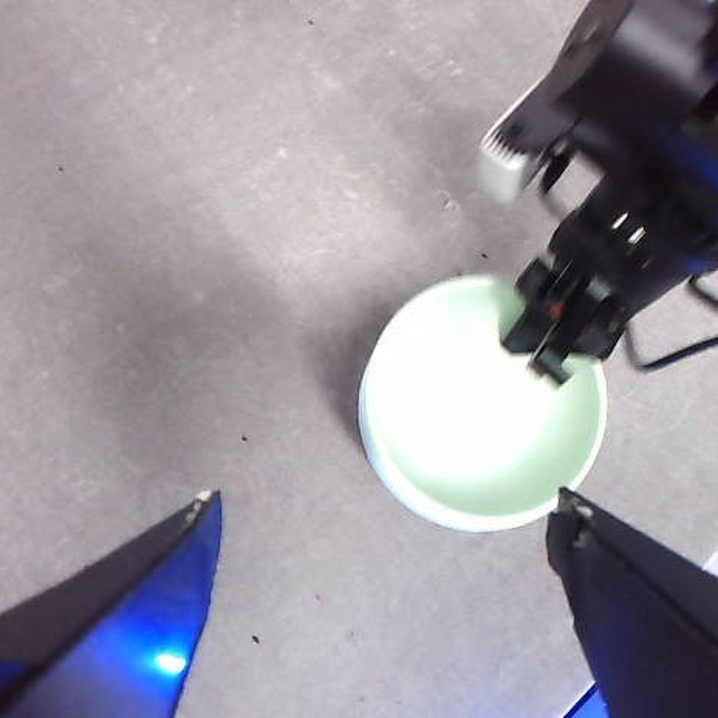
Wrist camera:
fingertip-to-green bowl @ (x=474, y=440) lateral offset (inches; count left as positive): -2.2
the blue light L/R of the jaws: left
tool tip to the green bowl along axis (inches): 11.6
